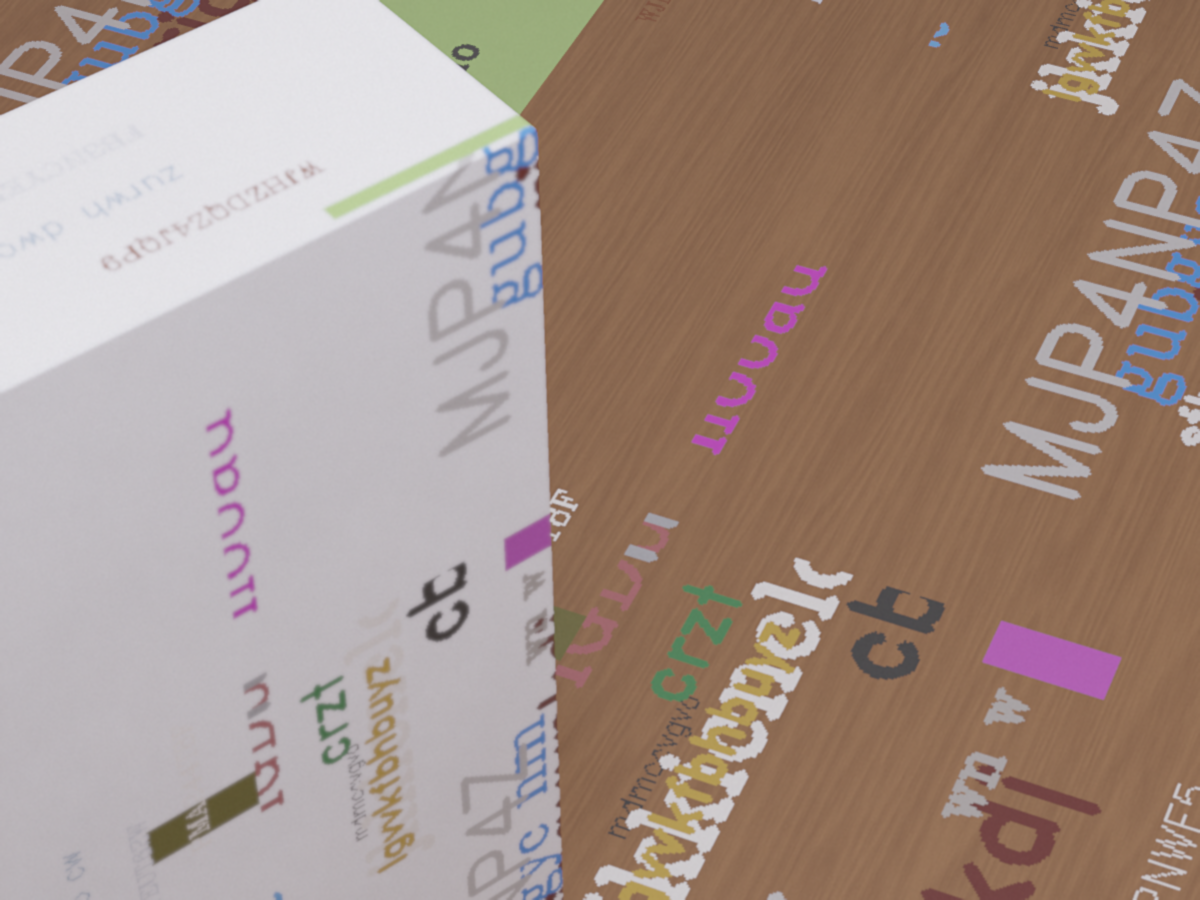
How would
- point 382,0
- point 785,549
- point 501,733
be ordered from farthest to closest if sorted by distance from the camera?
point 382,0 > point 785,549 > point 501,733

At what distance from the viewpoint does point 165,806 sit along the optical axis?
50.9cm

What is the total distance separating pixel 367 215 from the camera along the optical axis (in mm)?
458

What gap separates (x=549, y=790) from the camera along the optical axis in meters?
0.583

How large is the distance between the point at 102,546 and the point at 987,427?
16.35 inches

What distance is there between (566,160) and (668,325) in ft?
0.266

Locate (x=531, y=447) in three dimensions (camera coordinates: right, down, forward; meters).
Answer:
(-0.012, 0.000, 0.517)

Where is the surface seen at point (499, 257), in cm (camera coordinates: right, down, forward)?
(-1.6, -3.1, 48.3)

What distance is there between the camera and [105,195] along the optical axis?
1.508 feet

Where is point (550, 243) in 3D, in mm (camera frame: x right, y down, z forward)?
(-15, -61, 892)

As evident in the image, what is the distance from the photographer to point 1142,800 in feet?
2.426

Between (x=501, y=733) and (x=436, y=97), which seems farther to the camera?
(x=501, y=733)

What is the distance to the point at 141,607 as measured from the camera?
47.6 cm

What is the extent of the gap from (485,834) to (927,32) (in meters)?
0.456

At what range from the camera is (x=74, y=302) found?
442 millimetres

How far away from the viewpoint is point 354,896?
561 mm

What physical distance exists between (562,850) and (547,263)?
0.217 m

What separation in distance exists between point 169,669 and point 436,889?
0.108 meters

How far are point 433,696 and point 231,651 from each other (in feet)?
0.180

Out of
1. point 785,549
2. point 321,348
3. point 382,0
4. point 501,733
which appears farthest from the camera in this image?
point 382,0

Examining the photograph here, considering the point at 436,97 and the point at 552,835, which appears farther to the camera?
the point at 552,835

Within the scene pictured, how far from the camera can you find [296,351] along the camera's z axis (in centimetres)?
46.5

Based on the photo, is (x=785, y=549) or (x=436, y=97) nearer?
(x=436, y=97)
